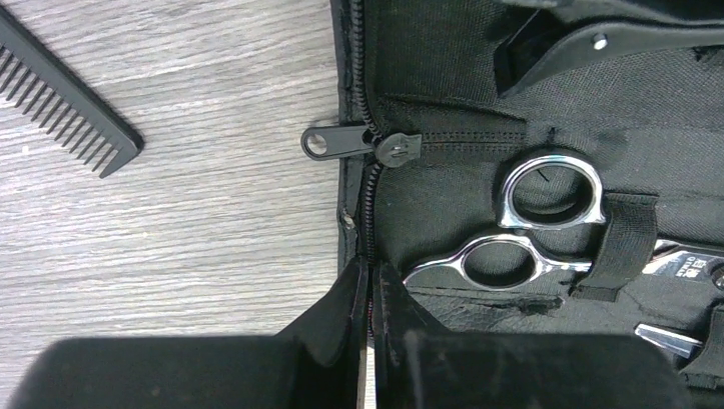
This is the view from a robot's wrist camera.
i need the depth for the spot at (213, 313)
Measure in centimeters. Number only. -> 18.0
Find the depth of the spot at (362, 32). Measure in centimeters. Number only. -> 11.2
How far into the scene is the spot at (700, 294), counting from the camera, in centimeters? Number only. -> 14.3
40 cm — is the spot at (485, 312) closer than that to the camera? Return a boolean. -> True
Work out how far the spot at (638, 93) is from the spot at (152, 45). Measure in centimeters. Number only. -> 13.3
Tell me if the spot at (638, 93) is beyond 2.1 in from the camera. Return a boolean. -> True
